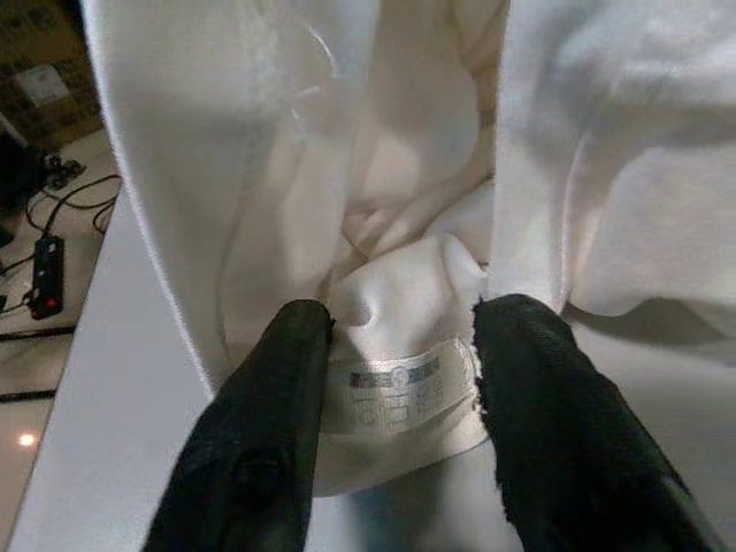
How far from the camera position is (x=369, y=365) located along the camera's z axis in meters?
0.106

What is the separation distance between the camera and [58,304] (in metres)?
0.950

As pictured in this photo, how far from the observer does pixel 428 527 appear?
0.359ft

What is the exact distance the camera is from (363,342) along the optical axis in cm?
10.6

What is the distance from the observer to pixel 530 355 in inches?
3.17

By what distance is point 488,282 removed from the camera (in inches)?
4.39

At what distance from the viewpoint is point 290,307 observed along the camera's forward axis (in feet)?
0.301
